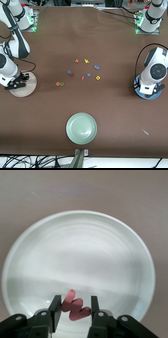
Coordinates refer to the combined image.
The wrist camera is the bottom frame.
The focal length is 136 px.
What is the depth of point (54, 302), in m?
0.140
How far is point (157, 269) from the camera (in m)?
0.208
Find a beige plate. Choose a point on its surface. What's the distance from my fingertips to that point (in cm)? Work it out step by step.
Where the fingertips would meet: pixel (76, 303), depth ≈ 16.4 cm
Beige plate: pixel (78, 250), depth ≈ 18.7 cm
Forward = object depth − fingertip depth = 18.7 − 16.4 = 2.3 cm
Right of the fingertips ≈ 0.1 cm
Down from the fingertips ≈ -6.6 cm
Total distance = √(forward² + right² + down²) = √(2.3² + 0.1² + (-6.6)²) = 7.0 cm
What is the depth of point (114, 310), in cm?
20.8
